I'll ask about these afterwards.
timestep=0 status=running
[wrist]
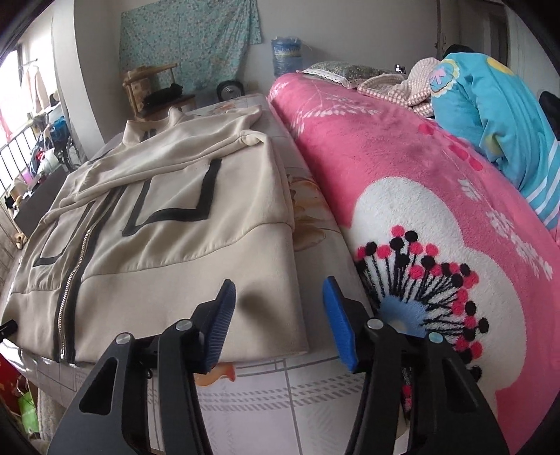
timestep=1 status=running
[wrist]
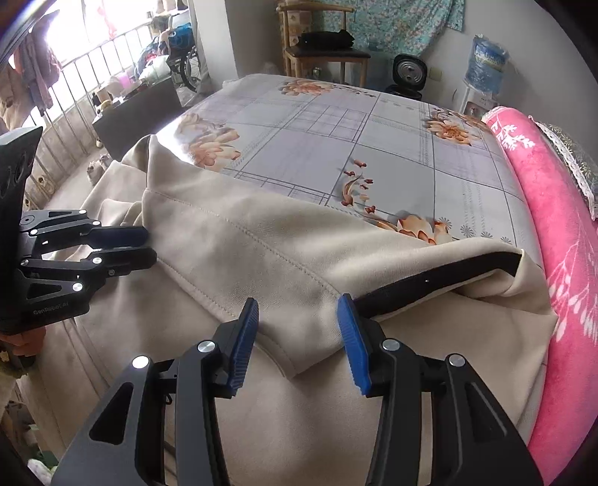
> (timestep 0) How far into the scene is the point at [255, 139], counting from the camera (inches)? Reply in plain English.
Around 10.7 in.
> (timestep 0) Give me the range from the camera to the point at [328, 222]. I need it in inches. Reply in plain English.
Roughly 7.0 in.
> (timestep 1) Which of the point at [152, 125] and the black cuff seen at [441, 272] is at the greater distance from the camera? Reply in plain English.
The point at [152, 125] sits farther back.
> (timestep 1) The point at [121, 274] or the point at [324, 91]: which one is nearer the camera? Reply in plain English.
The point at [121, 274] is closer to the camera.
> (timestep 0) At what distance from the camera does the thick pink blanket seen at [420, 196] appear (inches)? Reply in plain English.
The camera is 6.3 in from the thick pink blanket seen at [420, 196].
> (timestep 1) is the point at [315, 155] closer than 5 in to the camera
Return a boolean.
false
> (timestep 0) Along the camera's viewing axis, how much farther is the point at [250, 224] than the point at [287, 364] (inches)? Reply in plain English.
The point at [250, 224] is 2.2 in farther back.
